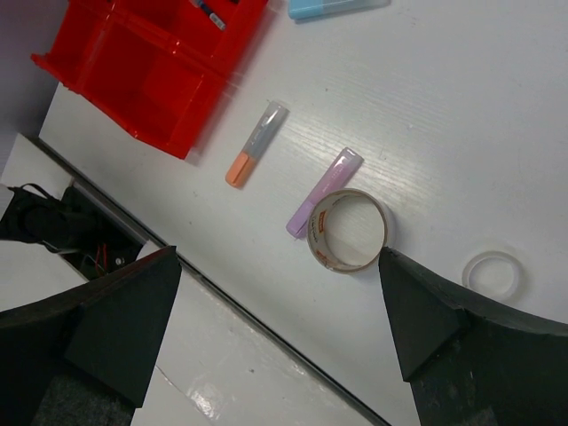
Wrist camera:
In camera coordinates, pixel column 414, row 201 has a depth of 36 cm.
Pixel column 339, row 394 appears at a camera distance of 37 cm.
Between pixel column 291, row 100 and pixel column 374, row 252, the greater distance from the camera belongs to pixel column 291, row 100.
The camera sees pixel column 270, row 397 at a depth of 41 cm.
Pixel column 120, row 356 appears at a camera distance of 10 cm.
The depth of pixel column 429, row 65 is 36 cm.
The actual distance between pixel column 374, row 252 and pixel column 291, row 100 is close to 21 cm.
